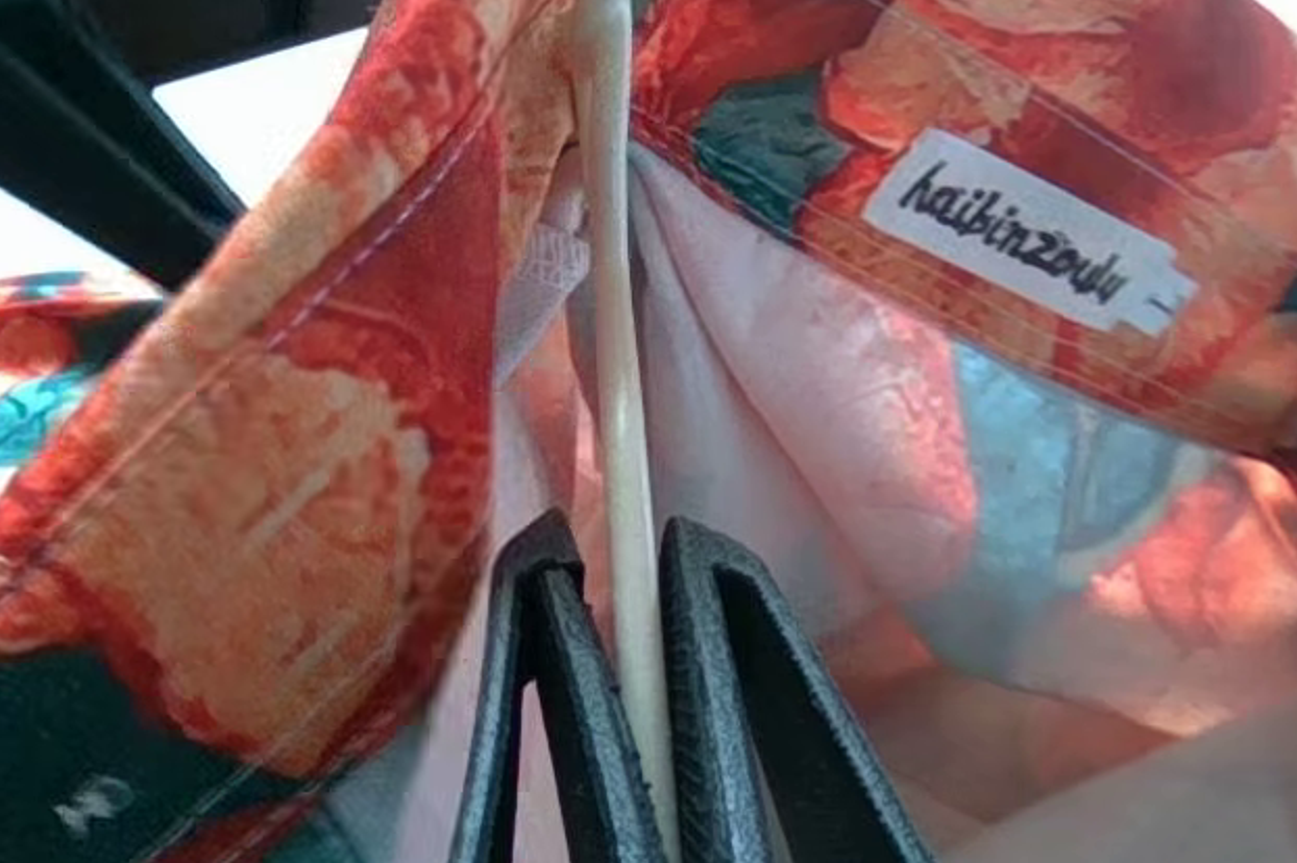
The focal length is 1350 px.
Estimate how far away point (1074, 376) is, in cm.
18.0
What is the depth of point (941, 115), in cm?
15.5
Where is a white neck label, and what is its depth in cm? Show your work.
Pixel: (1029, 234)
Edges: (1009, 289), (1061, 187)
Apparent size = sqrt((1061 - 1009)**2 + (289 - 187)**2) = 114 px
Physical size ~ 1.3 cm
Distance from the camera = focal length * physical size / apparent size = 1350 * 1.3 / 114 = 15.4 cm
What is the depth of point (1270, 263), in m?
0.17
